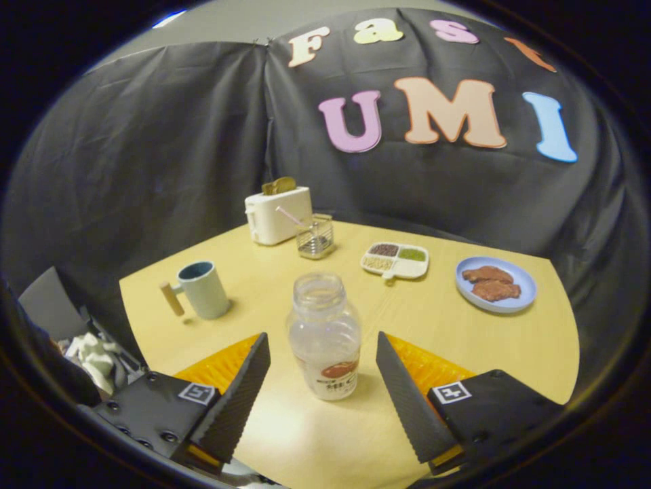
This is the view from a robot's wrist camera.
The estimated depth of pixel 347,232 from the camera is 71.7 centimetres.
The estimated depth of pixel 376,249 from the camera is 54.7 centimetres.
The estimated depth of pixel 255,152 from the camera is 105.3 centimetres.
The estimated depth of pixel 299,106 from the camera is 86.6 centimetres.
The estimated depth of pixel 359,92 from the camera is 66.0 centimetres.
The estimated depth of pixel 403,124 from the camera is 63.5 centimetres.
